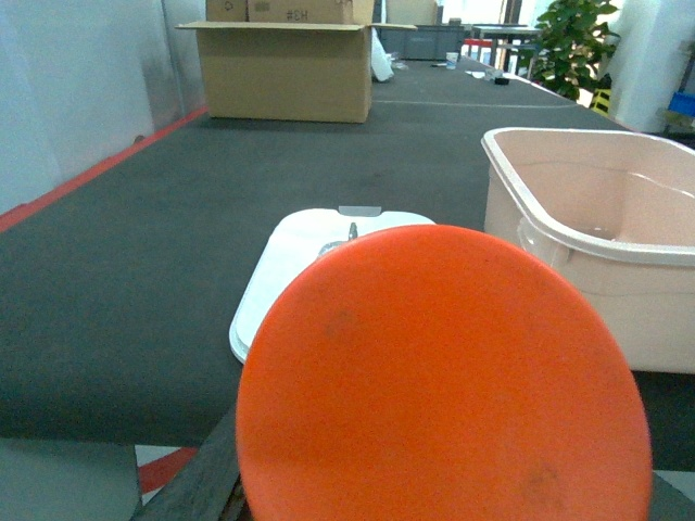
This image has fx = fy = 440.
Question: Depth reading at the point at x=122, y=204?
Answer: approximately 72.5 centimeters

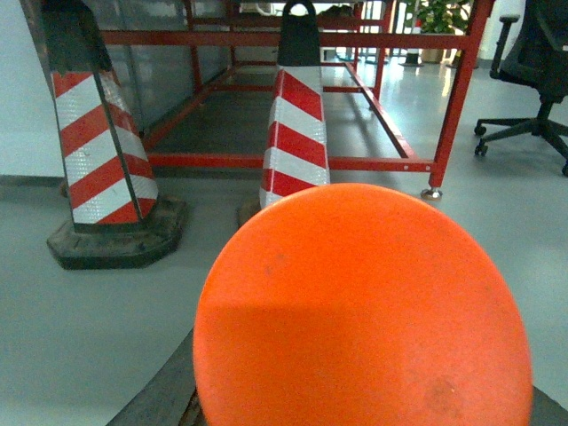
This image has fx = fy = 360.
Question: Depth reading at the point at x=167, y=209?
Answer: approximately 118.2 centimeters

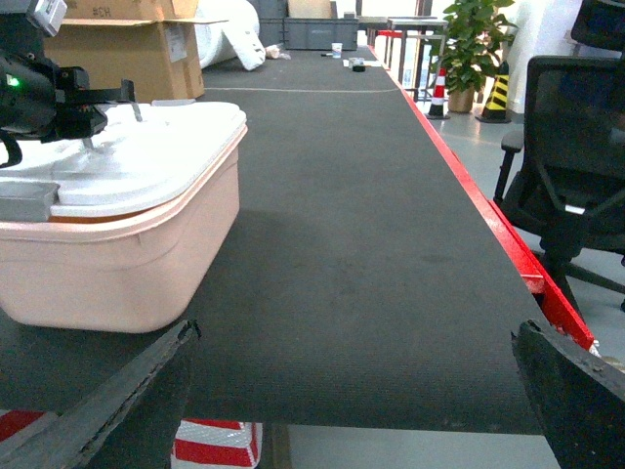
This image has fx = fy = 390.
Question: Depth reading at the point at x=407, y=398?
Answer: approximately 35.6 centimeters

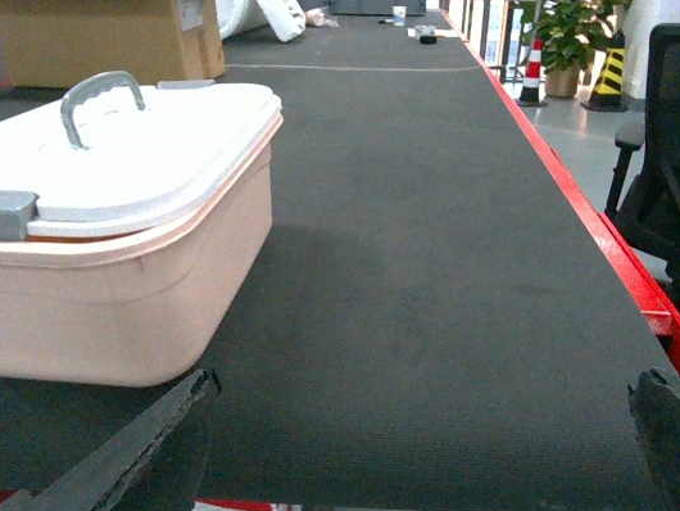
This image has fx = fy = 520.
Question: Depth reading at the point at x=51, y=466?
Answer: approximately 37.1 centimeters

